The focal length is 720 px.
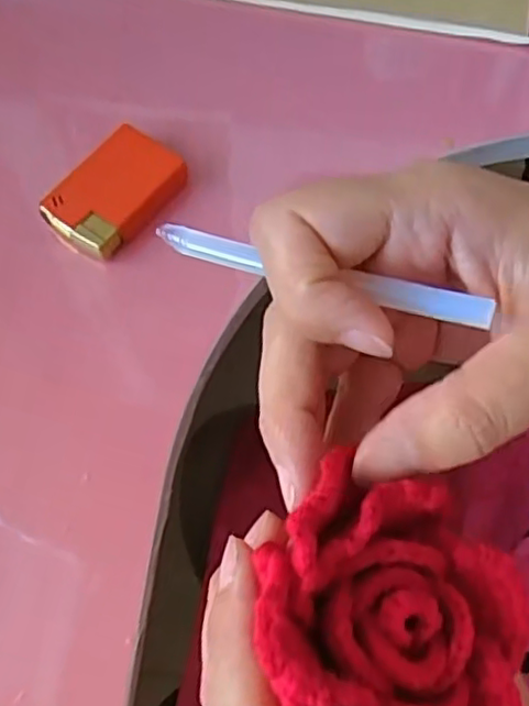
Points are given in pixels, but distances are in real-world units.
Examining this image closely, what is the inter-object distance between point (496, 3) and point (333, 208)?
1.033ft

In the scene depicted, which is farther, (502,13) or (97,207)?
(502,13)

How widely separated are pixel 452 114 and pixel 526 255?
0.570 metres

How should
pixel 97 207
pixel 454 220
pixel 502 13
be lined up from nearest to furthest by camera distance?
pixel 454 220
pixel 97 207
pixel 502 13

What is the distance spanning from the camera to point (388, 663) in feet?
0.528

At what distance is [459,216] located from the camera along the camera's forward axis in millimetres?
172

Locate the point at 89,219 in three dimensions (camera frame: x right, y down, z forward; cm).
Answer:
(-7.4, -5.6, 31.0)

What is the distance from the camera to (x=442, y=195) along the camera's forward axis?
6.83 inches

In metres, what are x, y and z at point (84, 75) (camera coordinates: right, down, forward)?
(-0.190, -0.289, 0.781)

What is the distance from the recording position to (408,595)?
167 mm

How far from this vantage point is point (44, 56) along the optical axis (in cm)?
76.3

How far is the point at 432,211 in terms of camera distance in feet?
0.566

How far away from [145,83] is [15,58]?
0.438 ft

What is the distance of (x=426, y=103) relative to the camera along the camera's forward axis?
2.276ft

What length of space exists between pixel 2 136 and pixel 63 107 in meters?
0.088

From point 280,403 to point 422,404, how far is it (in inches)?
1.36

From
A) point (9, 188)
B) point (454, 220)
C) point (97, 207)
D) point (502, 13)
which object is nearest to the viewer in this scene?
point (454, 220)

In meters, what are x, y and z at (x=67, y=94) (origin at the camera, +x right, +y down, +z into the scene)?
(-0.214, -0.278, 0.803)

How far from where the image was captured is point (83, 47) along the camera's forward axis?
2.465 feet

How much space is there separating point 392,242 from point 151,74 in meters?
0.670

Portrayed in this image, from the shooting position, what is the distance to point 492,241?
6.91 inches

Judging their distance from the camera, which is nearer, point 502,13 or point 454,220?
point 454,220
